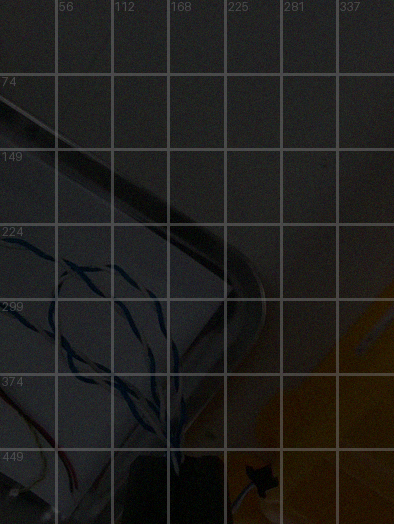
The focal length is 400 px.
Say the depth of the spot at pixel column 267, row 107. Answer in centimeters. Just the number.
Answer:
22.6
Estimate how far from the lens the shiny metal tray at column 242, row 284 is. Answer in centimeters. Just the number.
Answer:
21.5
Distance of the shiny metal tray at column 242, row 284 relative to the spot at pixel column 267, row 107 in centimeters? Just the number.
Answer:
10.0
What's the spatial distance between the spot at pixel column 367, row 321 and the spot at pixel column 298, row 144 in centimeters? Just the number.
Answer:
10.8
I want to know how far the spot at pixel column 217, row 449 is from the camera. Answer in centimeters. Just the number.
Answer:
27.2
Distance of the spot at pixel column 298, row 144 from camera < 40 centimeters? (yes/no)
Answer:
yes
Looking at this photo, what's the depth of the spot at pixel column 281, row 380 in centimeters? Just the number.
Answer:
26.1
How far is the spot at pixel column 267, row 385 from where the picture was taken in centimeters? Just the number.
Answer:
26.2
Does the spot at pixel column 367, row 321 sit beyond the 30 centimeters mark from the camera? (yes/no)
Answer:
no
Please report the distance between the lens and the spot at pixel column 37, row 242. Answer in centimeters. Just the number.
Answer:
24.0
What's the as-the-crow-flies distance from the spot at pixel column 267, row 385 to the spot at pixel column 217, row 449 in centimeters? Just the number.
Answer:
6.0
